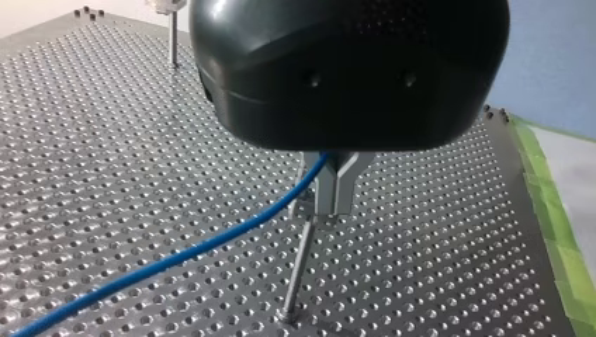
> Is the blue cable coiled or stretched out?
Stretched out
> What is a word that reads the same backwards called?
A word that reads the same backwards is called a palindrome.
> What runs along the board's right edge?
Green tape
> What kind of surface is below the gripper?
A metal board full of holes
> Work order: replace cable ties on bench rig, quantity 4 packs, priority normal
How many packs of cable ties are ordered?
The work order asks for 4 packs of cable ties.
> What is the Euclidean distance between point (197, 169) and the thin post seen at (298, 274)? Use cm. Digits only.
21.7
